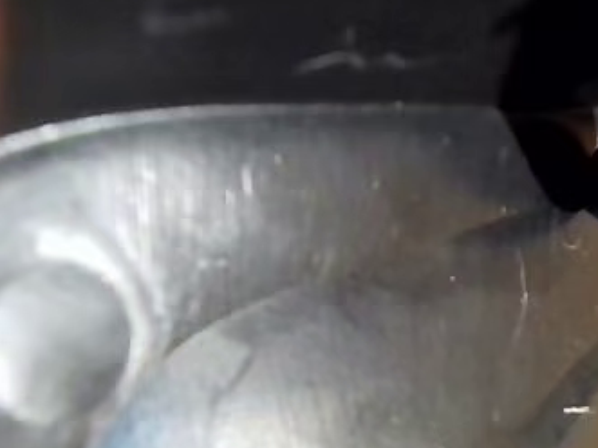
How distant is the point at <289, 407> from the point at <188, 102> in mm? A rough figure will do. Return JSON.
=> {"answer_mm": 41}
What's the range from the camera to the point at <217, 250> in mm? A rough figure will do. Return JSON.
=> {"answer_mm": 74}
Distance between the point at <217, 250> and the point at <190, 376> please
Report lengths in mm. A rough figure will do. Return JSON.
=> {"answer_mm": 16}
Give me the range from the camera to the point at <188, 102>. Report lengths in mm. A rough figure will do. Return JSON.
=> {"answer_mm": 73}
